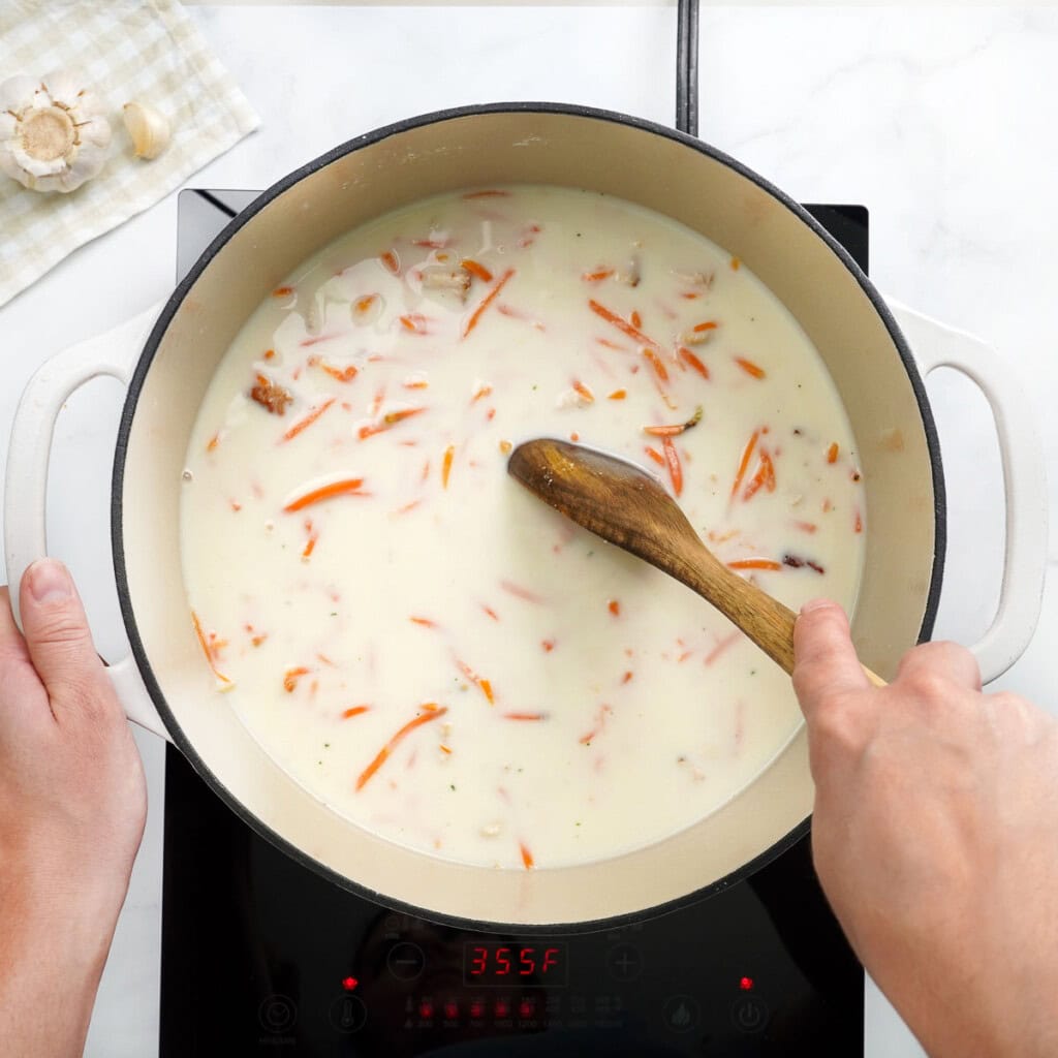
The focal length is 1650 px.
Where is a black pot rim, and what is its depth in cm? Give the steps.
Position in the image: (148, 363)
Edges: (256, 827), (725, 160)
Size in the image = √((725 - 256)² + (827 - 160)²) = 815 px
True size ≈ 28.0 cm
Distance from the camera = focal length · true size / size in the image = 1650 · 28.0 / 815 = 56.7 cm
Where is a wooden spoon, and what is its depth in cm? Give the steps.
Position in the image: (653, 533)
Edges: (526, 441), (881, 686)
Size in the image = √((881 - 526)² + (686 - 441)²) = 431 px
True size ≈ 15.7 cm
Distance from the camera = focal length · true size / size in the image = 1650 · 15.7 / 431 = 60.1 cm
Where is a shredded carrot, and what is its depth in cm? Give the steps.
Position in the image: (395, 742)
Edges: (356, 782), (445, 708)
Size in the image = √((445 - 356)² + (782 - 708)²) = 116 px
True size ≈ 4.5 cm
Distance from the camera = focal length · true size / size in the image = 1650 · 4.5 / 116 = 64.0 cm
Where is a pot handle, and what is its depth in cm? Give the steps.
Position in the image: (1017, 480)
Edges: (963, 332), (1023, 652)
Size in the image = √((1023 - 963)² + (652 - 332)²) = 326 px
True size ≈ 11.3 cm
Distance from the camera = focal length · true size / size in the image = 1650 · 11.3 / 326 = 57.2 cm
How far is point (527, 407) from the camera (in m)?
0.65
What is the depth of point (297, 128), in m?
0.66
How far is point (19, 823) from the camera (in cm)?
59.9
